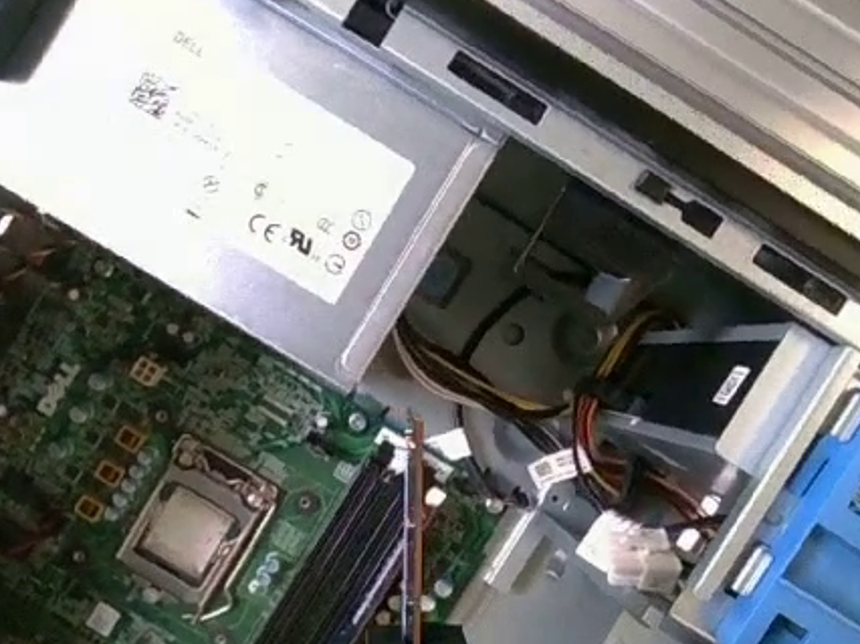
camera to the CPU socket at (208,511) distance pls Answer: That's 0.360 m.
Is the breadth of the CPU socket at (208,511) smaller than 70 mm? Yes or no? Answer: yes
